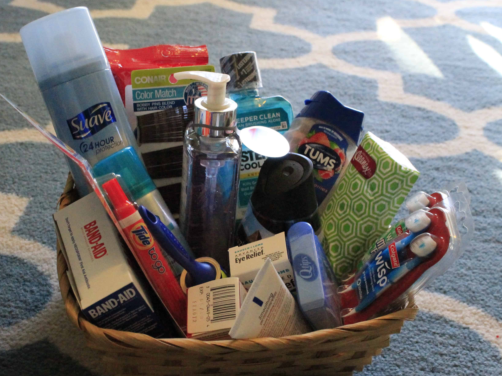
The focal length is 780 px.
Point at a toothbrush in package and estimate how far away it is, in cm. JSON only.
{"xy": [409, 260], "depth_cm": 66.4}
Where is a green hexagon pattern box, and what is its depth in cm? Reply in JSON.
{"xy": [363, 200], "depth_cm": 74.7}
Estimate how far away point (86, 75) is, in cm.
73.4
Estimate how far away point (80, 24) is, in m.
0.729
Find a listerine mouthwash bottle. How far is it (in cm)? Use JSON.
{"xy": [252, 116], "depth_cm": 80.4}
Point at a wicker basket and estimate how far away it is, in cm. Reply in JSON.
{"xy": [226, 356], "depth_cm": 65.0}
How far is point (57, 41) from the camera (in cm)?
72.3
